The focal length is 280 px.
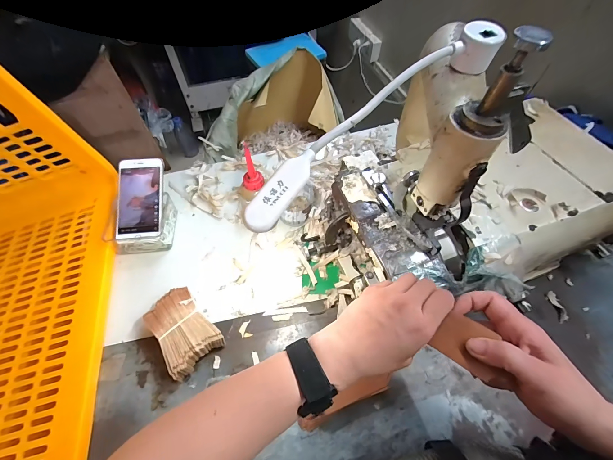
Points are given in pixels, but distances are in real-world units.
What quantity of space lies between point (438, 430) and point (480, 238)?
0.850ft

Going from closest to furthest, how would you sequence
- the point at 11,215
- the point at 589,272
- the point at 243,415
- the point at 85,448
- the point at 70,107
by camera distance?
the point at 243,415, the point at 85,448, the point at 589,272, the point at 11,215, the point at 70,107

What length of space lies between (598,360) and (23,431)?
0.790 m

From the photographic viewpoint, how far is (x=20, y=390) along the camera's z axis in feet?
1.263

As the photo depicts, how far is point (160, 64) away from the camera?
1.822m

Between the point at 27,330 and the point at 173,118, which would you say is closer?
the point at 27,330

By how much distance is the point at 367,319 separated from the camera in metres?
0.255

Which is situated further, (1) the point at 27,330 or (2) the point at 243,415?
(1) the point at 27,330

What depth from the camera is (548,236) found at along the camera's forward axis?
15.17 inches

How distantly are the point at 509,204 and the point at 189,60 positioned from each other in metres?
1.988

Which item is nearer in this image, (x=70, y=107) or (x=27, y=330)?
(x=27, y=330)

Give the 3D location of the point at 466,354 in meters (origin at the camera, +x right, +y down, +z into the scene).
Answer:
(0.140, 0.108, 0.246)

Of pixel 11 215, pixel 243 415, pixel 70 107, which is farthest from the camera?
pixel 70 107

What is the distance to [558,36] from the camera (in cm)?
65.0

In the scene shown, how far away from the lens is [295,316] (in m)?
0.448

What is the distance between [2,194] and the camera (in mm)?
538

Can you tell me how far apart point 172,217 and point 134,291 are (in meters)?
0.144

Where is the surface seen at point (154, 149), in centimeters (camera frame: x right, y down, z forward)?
(-79.9, -42.3, 148.6)

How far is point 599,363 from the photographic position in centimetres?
41.2

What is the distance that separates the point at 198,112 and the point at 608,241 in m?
1.761

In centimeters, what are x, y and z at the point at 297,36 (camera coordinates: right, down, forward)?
(-4.4, -91.5, 133.7)

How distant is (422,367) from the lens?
0.414 m

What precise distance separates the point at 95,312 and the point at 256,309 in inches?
9.49
